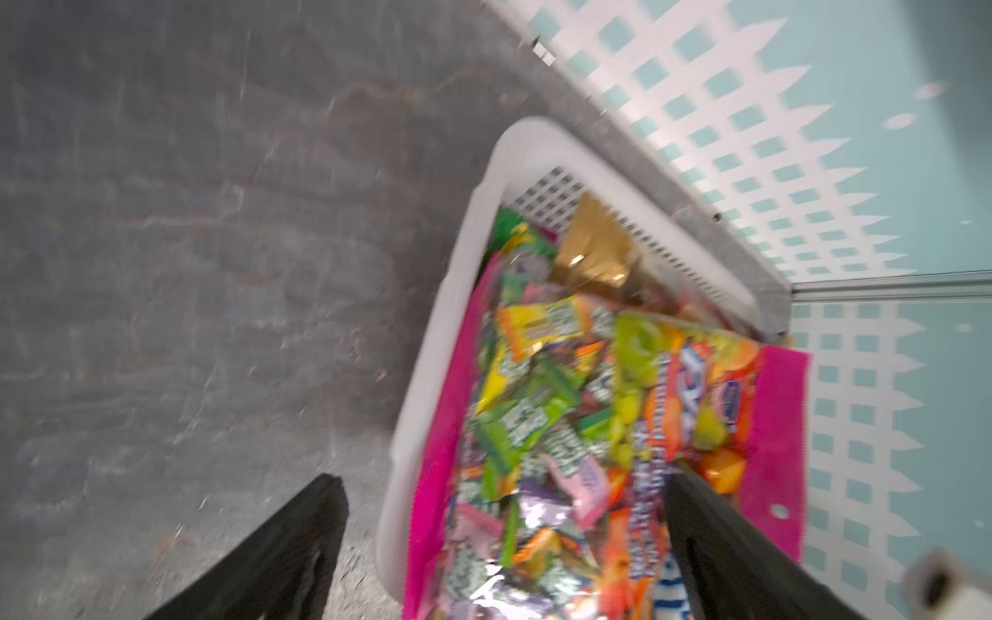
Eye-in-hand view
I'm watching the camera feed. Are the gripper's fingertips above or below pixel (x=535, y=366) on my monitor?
below
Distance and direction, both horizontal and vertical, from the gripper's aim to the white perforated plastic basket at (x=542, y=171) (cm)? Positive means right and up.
[2.8, 5.5]
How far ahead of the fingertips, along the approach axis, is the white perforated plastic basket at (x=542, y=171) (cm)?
18.2
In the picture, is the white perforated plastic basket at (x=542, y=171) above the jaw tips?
yes
